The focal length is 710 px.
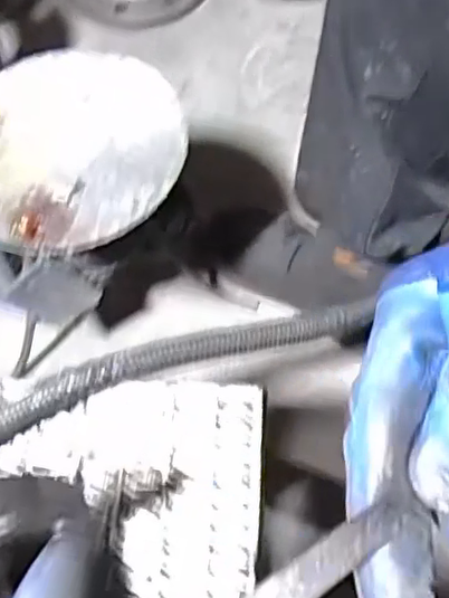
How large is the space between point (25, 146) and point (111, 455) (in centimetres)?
22.0

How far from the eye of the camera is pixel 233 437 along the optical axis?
17.98 inches

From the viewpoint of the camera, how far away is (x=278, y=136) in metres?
0.80

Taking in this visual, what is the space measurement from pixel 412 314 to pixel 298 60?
667mm

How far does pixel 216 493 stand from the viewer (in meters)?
0.45

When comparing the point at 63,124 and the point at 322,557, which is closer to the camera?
the point at 322,557

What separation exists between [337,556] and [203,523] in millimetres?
254

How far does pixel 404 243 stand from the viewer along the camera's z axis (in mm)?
521

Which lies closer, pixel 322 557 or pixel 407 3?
pixel 322 557

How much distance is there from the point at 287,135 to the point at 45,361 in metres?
0.36

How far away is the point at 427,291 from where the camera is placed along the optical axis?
8.99 inches

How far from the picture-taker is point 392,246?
524 millimetres

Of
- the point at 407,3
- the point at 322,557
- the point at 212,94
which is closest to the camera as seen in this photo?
the point at 322,557

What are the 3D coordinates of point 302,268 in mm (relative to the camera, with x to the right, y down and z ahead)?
(69, -27, 621)

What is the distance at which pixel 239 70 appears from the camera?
2.754 feet

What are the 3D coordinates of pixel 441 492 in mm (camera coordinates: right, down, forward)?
(65, 57, 210)

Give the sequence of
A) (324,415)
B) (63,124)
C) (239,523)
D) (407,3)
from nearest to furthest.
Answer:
(407,3)
(239,523)
(63,124)
(324,415)

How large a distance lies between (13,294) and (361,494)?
1.412 feet

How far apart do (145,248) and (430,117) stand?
30.9cm

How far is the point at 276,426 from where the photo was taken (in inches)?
25.91

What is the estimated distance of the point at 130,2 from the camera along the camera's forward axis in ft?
2.77

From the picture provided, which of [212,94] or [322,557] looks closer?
[322,557]

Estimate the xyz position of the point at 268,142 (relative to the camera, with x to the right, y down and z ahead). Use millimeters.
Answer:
(52, -181, 805)
